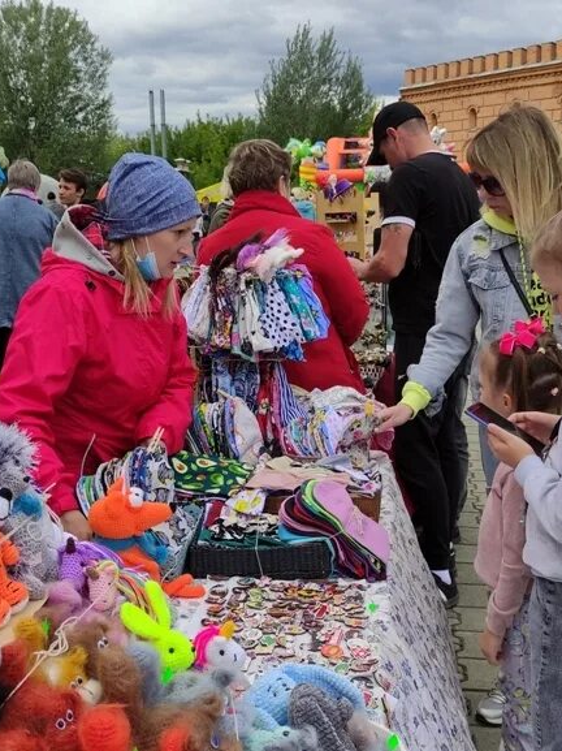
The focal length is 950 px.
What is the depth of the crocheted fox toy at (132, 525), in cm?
243.8
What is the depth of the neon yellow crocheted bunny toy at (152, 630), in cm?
191.0
